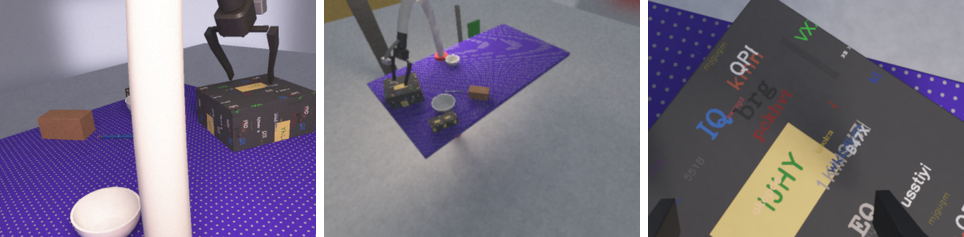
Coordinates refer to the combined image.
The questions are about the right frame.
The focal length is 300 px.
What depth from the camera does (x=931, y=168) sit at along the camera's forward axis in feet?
0.464

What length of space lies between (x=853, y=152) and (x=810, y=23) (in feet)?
0.215

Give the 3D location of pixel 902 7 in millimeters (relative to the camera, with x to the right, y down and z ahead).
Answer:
(401, -466, 1293)

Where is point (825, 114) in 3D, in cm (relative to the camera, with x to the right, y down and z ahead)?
(0.9, -0.2, 14.1)

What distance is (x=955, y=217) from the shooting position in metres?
0.138

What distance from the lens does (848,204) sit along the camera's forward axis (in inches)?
5.32

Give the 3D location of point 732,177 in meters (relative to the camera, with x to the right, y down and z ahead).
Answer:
(-0.033, 0.027, 0.132)

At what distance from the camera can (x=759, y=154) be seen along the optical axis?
5.32 inches

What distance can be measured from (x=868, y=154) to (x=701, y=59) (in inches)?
5.86

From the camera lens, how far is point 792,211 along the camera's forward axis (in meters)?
0.132

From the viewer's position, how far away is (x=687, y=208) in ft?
0.421

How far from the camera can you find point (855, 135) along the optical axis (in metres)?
0.141

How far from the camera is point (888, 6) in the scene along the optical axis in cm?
128.9

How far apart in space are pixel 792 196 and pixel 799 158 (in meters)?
0.017

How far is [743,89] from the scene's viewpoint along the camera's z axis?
0.458 feet
